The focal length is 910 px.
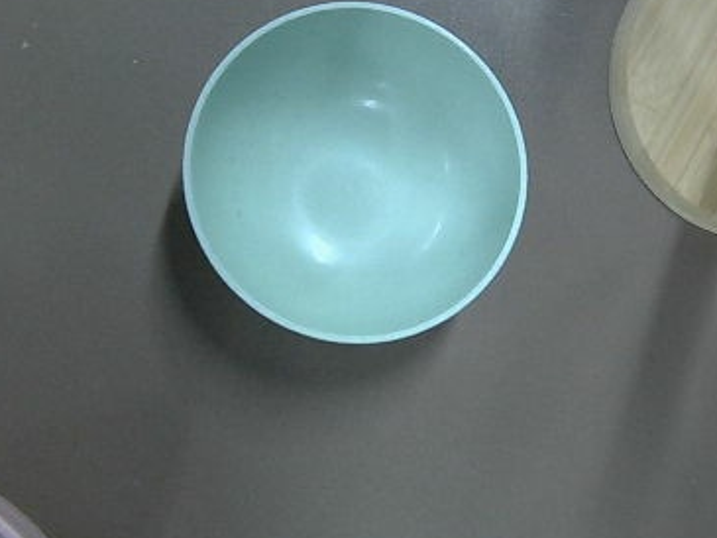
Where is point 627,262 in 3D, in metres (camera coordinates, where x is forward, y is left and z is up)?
(0.420, -0.127, 0.003)

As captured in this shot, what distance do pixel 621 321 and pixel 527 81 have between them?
0.121 meters

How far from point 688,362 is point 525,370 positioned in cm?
8.0

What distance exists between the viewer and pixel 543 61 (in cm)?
42.1

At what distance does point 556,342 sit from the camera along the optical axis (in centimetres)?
41.6

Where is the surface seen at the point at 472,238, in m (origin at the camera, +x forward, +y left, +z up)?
(0.380, -0.048, 0.013)

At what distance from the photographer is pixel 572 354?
416mm

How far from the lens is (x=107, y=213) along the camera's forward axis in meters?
0.406

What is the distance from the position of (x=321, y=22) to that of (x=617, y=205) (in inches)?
6.40

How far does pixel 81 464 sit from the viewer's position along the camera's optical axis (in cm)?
40.1

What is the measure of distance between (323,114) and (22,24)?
0.134 metres

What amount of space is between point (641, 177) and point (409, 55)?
0.422ft

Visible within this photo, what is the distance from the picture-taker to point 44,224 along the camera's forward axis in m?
0.404

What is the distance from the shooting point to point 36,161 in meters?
0.405

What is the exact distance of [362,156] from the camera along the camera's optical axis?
406mm

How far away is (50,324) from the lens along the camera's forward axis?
40.3cm

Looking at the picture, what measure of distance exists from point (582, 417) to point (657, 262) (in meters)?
0.082

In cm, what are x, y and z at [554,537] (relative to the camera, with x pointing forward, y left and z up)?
(41.1, -9.1, -12.4)
